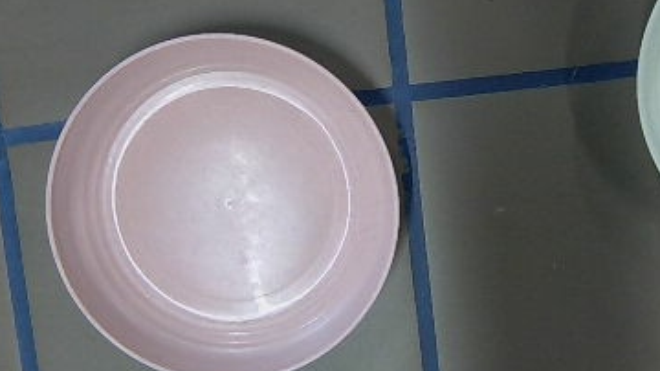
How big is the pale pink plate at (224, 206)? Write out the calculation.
True span ≈ 20.3 cm
Edge pixels: (143, 50), (300, 366)
Span in pixels = √((300 - 143)² + (366 - 50)²) = 353 px
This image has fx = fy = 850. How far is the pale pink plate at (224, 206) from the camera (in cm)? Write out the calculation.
Depth = focal length × true span / span in pixels = 850 × 20.3 / 353 = 48.9 cm
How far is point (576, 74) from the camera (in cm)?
49.7
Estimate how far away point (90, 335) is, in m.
0.517
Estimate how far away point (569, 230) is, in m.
0.504
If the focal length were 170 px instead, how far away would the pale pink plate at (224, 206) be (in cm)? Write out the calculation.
Depth = focal length × true span / span in pixels = 170 × 20.3 / 353 = 9.8 cm
